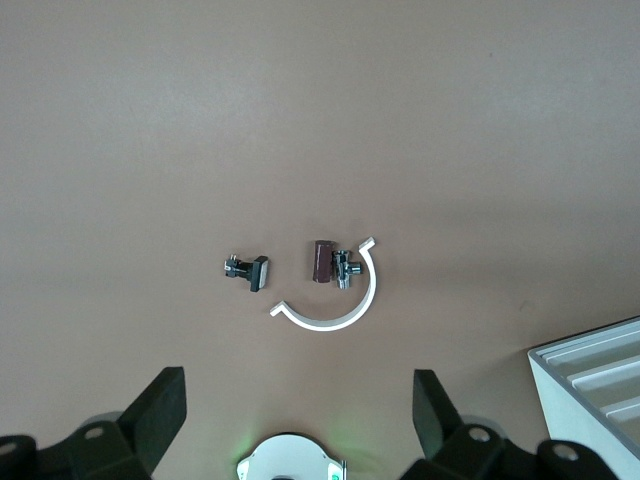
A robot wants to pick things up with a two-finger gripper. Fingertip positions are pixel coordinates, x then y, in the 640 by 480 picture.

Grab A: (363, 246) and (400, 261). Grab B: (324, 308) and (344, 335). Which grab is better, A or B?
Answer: B

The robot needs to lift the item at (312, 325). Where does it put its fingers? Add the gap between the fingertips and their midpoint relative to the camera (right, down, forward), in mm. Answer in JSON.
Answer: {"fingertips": [[326, 309], [360, 326]], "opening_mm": 62, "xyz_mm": [33, 119, 627]}

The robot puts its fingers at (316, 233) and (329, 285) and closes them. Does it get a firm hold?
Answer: Yes

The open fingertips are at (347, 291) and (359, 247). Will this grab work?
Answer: No

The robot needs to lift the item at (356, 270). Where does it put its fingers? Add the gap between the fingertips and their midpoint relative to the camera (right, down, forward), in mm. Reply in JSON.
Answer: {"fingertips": [[328, 286], [343, 242]], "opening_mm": 74, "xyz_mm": [19, 32, 604]}

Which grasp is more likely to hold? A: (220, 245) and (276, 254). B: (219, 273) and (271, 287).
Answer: B

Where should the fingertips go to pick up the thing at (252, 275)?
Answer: [[221, 270], [275, 270]]

